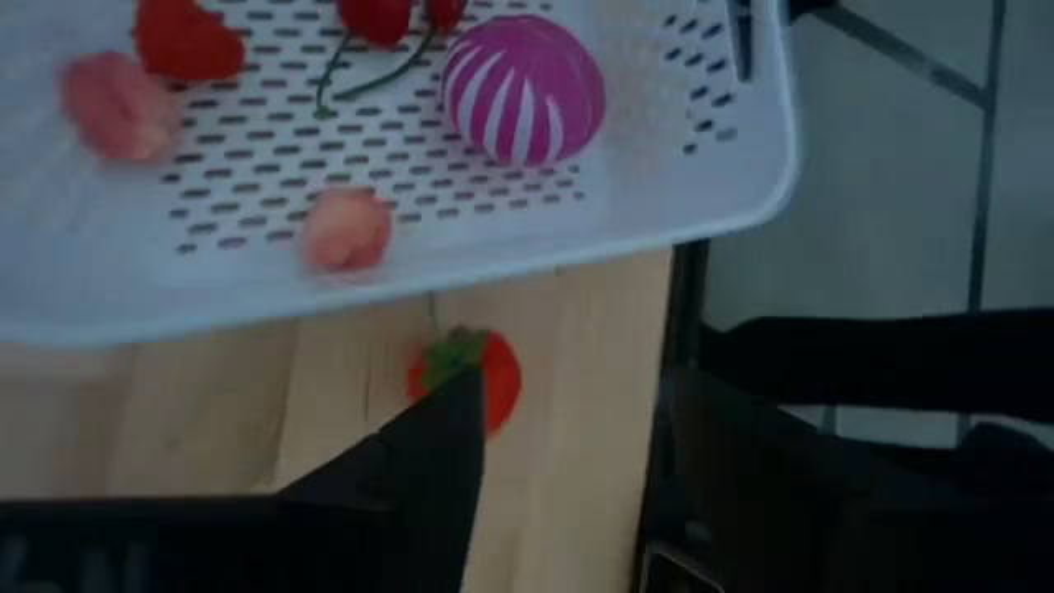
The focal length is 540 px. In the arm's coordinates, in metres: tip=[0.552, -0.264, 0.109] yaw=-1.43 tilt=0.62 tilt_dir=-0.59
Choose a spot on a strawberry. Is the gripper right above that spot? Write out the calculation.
Strawberry: pixel (499, 376)
Where the gripper would land: (445, 376)
Gap right in the image ≈ 0.008 m
Gap up in the image ≈ 0.001 m
Image right, in the arm's axes = (cos(yaw), sin(yaw)) = (cos(-1.43), sin(-1.43)) = (0.140, -0.990)
Image up, in the arm's axes = (-sin(yaw), cos(yaw)) = (0.990, 0.140)
Move = gap right × image right + gap up × image up = 0.008 × (0.140, -0.990) + 0.001 × (0.990, 0.140) = (0.002, -0.008) m
Goal = tip + move = (0.552, -0.264) + (0.002, -0.008) = (0.554, -0.272) m
Length of the move = √(0.002² + (-0.008)²) = 0.008 m
Lined up (within 0.02 m)? 0.008 < 0.02, so yes
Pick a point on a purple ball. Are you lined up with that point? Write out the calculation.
Purple ball: pixel (522, 89)
Where the gripper would land: (445, 376)
Gap right in the image ≈ 0.011 m
Gap up in the image ≈ 0.091 m
Image right, in the arm's axes = (cos(yaw), sin(yaw)) = (cos(-1.43), sin(-1.43)) = (0.140, -0.990)
Image up, in the arm's axes = (-sin(yaw), cos(yaw)) = (0.990, 0.140)
Move = gap right × image right + gap up × image up = 0.011 × (0.140, -0.990) + 0.091 × (0.990, 0.140) = (0.092, 0.002) m
Goal = tip + move = (0.552, -0.264) + (0.092, 0.002) = (0.644, -0.262) m
Length of the move = √(0.092² + 0.002²) = 0.092 m
Lined up (within 0.02 m)? 0.092 ≥ 0.02, so no
